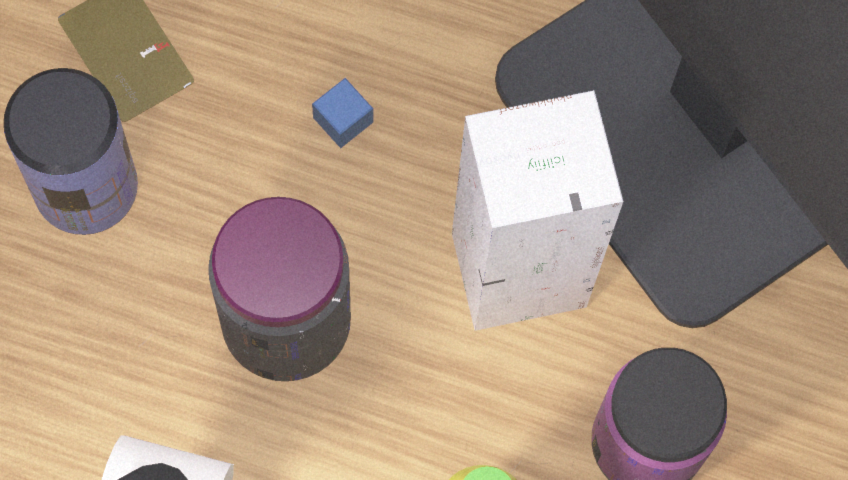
**Question:** Depth reading at the box located at <534, 208> (feet)? No need to be exact. Number only.
**Answer:** 4

**Question:** Range to the can located at <71, 150> (feet)? No need to be exact. Number only.
**Answer:** 4

**Question:** Distance between the surface at <72, 274> and the box located at <534, 208> please
Answer in feet. No need to be exact. Number only.
**Answer:** 1

**Question:** camera to the surface at <72, 274> distance pls
Answer in feet. No need to be exact. Number only.
**Answer:** 4

**Question:** Camera distance of the block located at <342, 113> (feet)? No need to be exact. Number only.
**Answer:** 4

**Question:** how about the jar located at <659, 417>, is it farther than 2.4ft from the camera
Return a boolean.
**Answer:** True

**Question:** How far back from the lens is the surface at <42, 161> (feet)? No need to be exact. Number only.
**Answer:** 4

